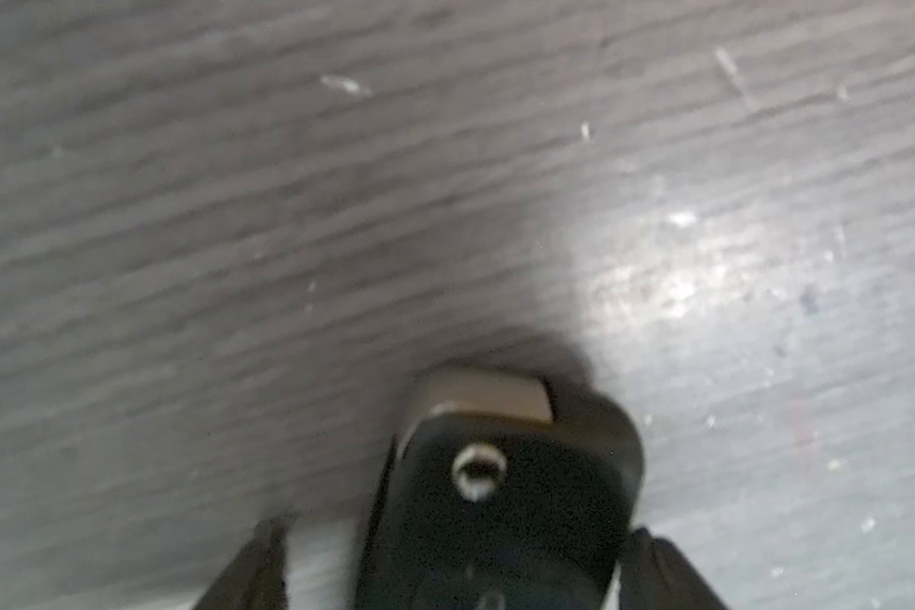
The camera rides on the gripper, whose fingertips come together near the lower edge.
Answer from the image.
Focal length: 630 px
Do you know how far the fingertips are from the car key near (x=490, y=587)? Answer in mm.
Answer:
17
